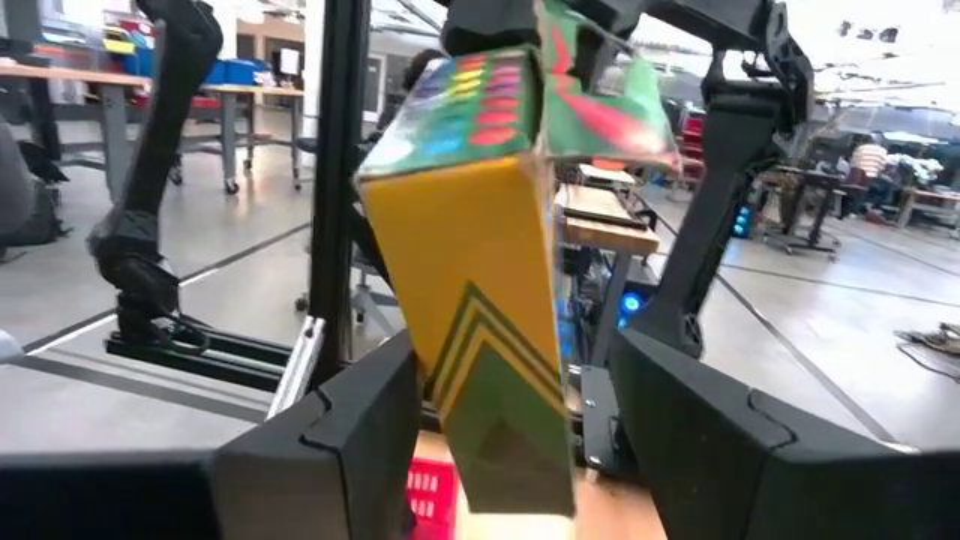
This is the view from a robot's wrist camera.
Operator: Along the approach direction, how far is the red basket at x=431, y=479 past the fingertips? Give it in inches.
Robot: 9
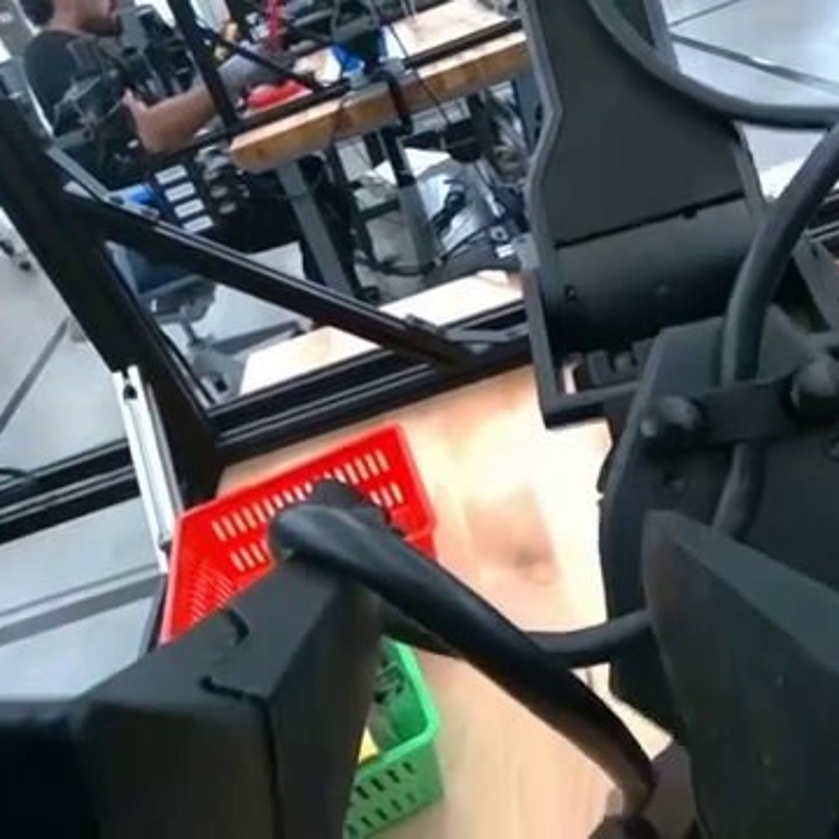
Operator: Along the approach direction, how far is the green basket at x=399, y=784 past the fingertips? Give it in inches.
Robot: 6
